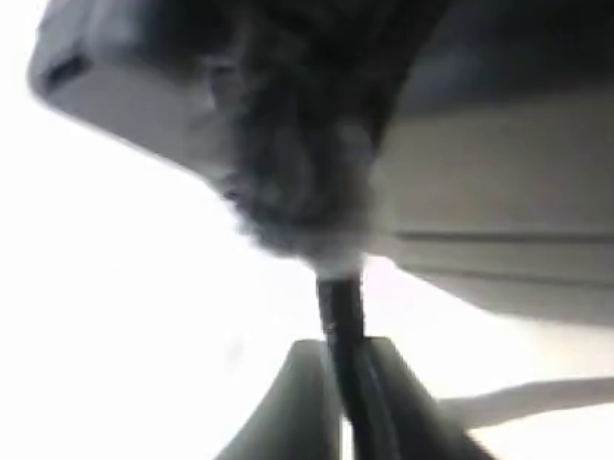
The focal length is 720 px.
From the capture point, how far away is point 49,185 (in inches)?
17.18

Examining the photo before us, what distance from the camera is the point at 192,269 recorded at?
485 millimetres

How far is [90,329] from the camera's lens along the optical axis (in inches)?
17.94

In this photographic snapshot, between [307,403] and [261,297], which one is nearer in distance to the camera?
[307,403]

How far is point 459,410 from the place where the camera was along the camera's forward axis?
0.325 metres

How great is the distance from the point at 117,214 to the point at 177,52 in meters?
0.332

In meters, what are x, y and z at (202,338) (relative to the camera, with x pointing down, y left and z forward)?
(0.073, 0.070, 0.493)

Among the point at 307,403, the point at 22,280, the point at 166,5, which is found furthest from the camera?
the point at 22,280

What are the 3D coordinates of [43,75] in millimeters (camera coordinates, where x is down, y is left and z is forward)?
(-35, 60, 170)

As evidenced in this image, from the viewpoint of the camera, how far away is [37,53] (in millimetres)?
175

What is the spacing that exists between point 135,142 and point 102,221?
0.279 metres

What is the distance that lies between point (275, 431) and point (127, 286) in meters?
0.396

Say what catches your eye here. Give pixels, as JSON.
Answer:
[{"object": "thin black cord", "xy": [341, 317]}]

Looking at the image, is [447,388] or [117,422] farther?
[117,422]

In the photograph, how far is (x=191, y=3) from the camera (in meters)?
0.136

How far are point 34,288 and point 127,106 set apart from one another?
30.5 centimetres

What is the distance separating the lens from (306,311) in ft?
1.500

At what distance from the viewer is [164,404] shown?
0.483 metres
